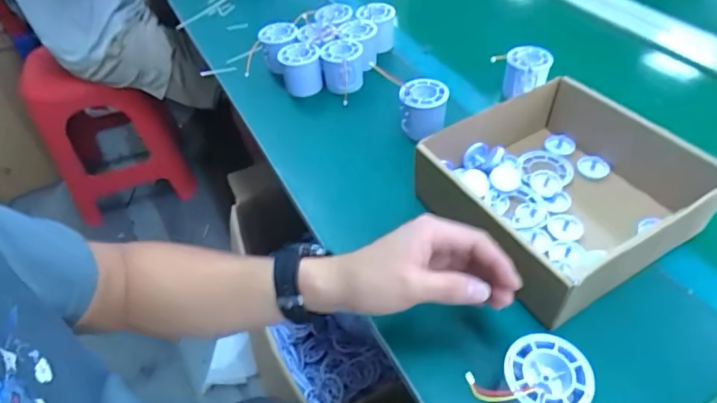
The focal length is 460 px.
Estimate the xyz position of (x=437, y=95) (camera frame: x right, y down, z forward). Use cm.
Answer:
(9.0, -12.1, 52.7)

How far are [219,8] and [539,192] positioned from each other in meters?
0.642

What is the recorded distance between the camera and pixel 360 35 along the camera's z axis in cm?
62.9

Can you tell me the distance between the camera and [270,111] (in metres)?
0.619

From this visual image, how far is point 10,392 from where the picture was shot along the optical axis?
0.796 ft

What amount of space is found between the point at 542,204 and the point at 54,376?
426mm

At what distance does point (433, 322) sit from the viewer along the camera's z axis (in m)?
0.392

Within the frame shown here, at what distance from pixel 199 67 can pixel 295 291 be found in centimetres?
90.4

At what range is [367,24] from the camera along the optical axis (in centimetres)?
64.5

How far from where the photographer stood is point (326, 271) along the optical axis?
34.6cm

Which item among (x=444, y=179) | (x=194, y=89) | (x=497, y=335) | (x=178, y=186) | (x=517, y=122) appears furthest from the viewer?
(x=178, y=186)

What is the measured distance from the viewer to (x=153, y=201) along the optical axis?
1.441 metres

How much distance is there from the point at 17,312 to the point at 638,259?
458 millimetres

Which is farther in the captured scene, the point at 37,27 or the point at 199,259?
the point at 37,27

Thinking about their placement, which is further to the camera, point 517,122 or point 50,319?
point 517,122

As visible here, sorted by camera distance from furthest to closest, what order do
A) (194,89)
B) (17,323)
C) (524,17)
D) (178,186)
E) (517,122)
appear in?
(178,186) → (194,89) → (524,17) → (517,122) → (17,323)

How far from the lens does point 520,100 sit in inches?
18.66

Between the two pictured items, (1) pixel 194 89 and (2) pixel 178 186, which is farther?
(2) pixel 178 186

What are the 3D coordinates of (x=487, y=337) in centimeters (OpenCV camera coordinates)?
(10.4, 11.0, 37.3)

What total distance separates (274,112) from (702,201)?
47.6cm

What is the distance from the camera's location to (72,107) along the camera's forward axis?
1.321 meters

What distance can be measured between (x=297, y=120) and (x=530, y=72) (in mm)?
300

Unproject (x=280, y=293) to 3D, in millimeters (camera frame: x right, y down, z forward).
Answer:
(-62, 72, 366)
